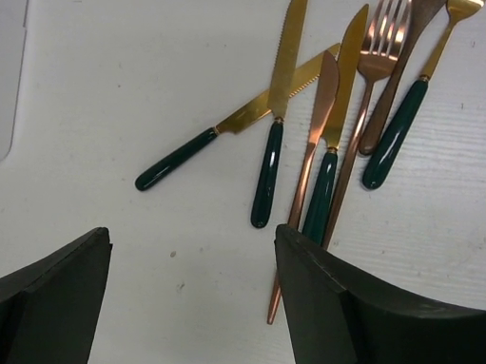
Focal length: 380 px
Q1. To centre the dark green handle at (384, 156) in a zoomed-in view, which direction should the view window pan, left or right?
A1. right

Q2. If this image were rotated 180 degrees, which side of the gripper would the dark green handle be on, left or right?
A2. left

